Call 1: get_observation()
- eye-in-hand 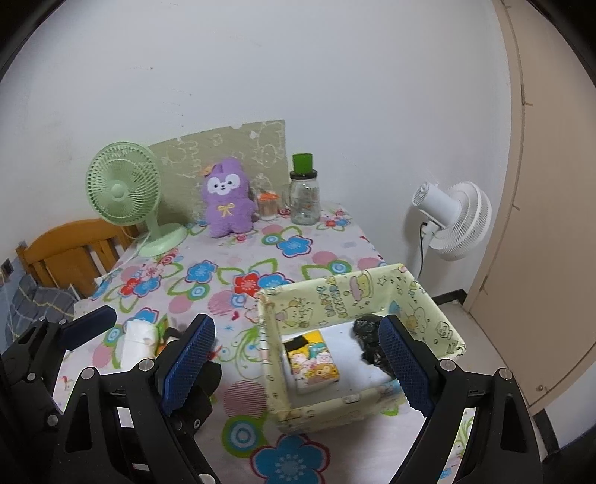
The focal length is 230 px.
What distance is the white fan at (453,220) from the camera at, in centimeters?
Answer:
60.2 centimetres
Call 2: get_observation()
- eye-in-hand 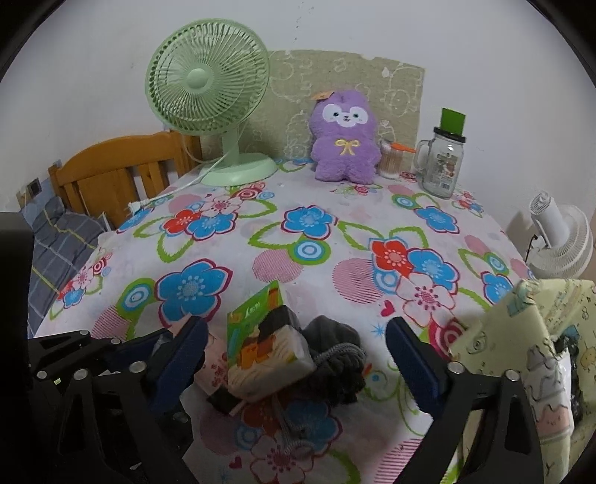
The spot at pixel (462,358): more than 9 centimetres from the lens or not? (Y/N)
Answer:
Y
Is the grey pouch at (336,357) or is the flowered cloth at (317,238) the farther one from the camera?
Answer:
the flowered cloth
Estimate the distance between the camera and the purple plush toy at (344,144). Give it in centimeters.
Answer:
38.0 centimetres
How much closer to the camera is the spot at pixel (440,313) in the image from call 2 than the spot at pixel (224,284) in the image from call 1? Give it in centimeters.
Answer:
23.6 centimetres
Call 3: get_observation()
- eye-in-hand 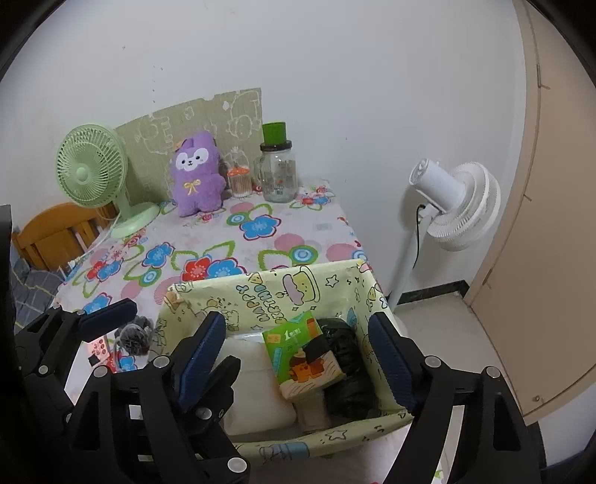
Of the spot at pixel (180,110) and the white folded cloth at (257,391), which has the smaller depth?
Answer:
the white folded cloth at (257,391)
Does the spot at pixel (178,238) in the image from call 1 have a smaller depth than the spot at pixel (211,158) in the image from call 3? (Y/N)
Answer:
N
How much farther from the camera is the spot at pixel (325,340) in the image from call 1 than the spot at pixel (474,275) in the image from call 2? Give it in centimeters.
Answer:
7.3 centimetres
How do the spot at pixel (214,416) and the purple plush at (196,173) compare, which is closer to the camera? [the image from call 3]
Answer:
the spot at pixel (214,416)
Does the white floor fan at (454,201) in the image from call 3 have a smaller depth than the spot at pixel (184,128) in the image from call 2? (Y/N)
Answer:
N
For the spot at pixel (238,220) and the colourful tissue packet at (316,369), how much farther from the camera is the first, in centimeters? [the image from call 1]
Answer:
33.8 centimetres
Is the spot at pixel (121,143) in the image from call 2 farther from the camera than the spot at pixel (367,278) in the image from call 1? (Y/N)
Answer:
Y
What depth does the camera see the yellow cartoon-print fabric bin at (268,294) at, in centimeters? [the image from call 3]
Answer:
21.7 centimetres
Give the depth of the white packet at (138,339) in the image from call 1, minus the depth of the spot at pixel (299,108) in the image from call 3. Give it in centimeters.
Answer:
-26.1 centimetres
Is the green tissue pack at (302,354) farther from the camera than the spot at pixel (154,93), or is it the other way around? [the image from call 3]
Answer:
the spot at pixel (154,93)
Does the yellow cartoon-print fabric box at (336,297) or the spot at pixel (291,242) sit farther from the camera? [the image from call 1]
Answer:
the spot at pixel (291,242)
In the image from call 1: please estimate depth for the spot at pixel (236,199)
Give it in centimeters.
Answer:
57.3 centimetres
